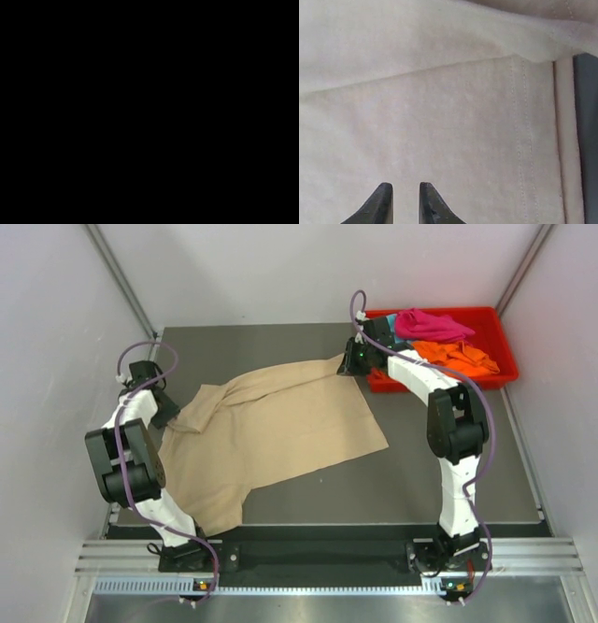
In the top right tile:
From where the picture was taken, the spot at pixel (403, 178) is about 234 mm away.
From where the picture was taken, the spot at pixel (527, 32) is about 193 mm away.
From where the picture was taken, the beige cloth seen at (351, 121) is about 245 mm away.
From where the picture was taken, the spot at pixel (397, 214) is about 239 mm away.
